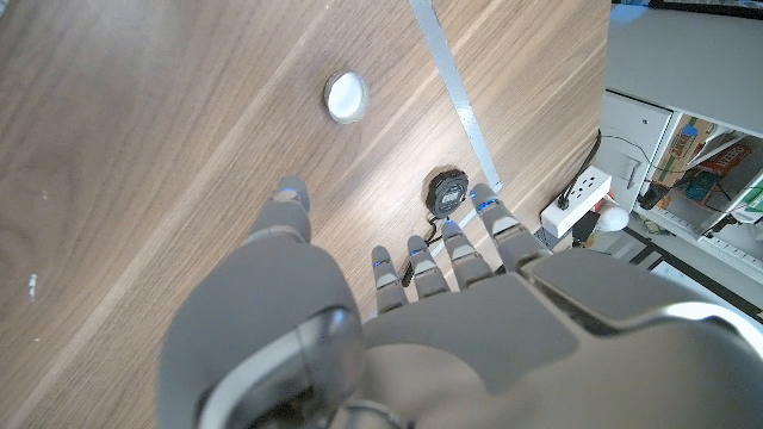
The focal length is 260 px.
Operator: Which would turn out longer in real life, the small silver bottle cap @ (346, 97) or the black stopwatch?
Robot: the black stopwatch
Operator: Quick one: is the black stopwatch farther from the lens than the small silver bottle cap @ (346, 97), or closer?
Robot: farther
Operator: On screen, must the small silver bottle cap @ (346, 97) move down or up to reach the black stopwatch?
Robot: down
